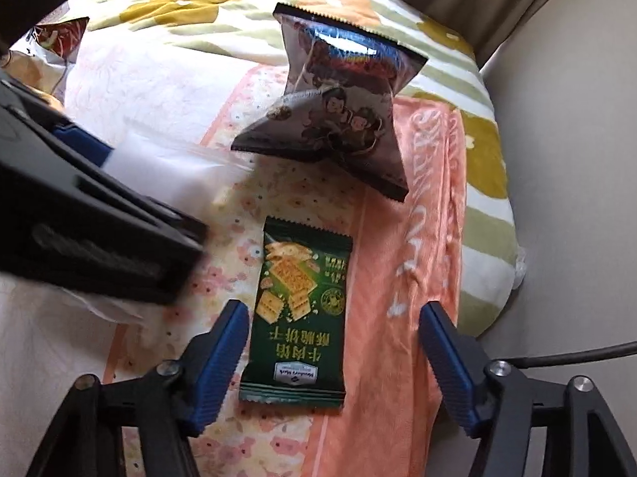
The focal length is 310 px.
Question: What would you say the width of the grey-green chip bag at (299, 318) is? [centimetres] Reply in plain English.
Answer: The grey-green chip bag at (299, 318) measures 5 centimetres across.

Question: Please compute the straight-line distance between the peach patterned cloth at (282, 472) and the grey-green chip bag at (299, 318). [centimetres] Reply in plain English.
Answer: The grey-green chip bag at (299, 318) lies at a distance from the peach patterned cloth at (282, 472) of about 8 centimetres.

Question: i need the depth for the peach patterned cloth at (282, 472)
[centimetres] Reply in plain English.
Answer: The peach patterned cloth at (282, 472) has a depth from the camera of 12 centimetres.

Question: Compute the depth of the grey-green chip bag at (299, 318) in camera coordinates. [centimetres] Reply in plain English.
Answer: The z-distance from the camera to the grey-green chip bag at (299, 318) is 15 centimetres.

